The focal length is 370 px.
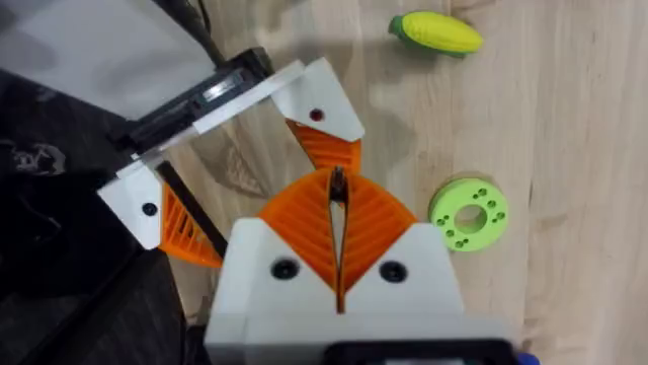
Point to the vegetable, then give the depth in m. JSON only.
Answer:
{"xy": [436, 32], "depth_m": 0.349}

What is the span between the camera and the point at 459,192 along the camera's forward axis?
1.355 ft

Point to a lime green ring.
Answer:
(468,215)

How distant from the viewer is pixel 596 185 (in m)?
0.431

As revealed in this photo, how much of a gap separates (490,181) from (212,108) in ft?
1.107

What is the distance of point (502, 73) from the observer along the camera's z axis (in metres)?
0.392

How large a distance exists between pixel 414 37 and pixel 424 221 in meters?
0.210

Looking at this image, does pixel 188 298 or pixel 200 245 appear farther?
pixel 188 298

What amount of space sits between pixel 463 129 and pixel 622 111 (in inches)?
6.79

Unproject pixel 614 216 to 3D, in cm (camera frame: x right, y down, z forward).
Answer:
(34.3, 4.7, 44.3)

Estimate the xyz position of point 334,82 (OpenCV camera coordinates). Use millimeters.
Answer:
(4, -57, 222)

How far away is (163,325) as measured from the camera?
1381 millimetres

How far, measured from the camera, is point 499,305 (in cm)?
48.2

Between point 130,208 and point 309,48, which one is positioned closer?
point 130,208

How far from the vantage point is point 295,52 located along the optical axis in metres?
0.385

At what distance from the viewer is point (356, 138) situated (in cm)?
23.7

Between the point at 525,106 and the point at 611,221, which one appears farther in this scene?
the point at 611,221

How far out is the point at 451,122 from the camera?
0.408 m

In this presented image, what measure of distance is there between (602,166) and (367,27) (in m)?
0.312
